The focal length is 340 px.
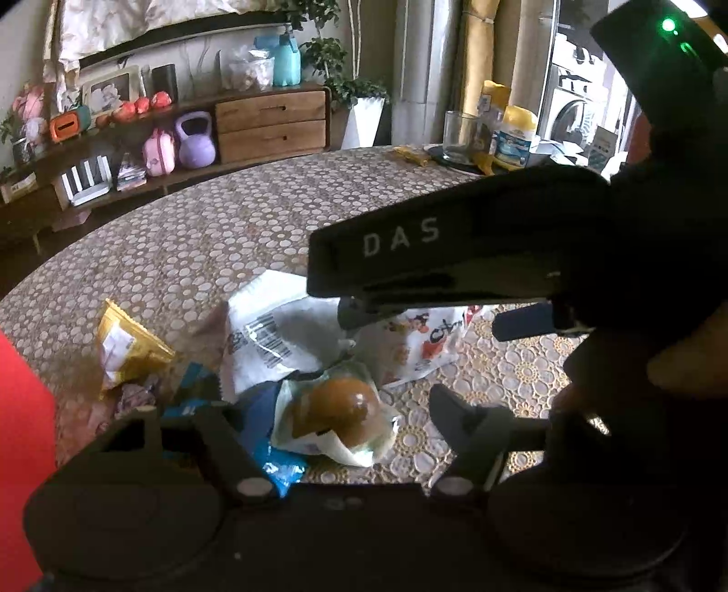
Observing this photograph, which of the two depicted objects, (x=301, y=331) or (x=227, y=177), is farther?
(x=227, y=177)

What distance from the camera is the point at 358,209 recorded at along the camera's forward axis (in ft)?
1.187

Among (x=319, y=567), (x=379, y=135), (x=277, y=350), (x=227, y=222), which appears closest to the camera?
(x=319, y=567)

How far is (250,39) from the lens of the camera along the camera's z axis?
1234mm

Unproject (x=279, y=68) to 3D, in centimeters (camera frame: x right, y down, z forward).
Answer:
(-34.7, -108.4, 121.4)

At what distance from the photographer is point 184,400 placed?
0.519ft

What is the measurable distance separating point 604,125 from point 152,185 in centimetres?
279.3

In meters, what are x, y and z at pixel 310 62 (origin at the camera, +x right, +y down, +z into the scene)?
(-0.225, -1.193, 1.301)

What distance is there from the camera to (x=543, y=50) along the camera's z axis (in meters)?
1.028

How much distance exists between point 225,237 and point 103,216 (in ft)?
5.323

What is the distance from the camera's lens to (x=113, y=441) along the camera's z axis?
7.0 centimetres

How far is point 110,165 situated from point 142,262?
4.945 feet

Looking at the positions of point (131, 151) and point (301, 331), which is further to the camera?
point (131, 151)

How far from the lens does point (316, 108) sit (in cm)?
133.2

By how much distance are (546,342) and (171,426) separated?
0.245 m

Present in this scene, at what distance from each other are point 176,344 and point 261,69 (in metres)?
1.447

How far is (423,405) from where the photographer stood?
19.1 centimetres

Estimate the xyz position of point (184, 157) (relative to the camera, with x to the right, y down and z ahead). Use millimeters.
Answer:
(-768, -682, 1265)

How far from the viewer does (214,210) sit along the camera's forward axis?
35.8cm

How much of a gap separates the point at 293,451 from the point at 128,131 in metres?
1.757

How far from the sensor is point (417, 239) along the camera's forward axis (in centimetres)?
7.7

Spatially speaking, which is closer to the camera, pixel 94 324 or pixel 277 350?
pixel 277 350

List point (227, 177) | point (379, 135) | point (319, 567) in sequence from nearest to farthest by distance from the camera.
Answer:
point (319, 567) < point (227, 177) < point (379, 135)
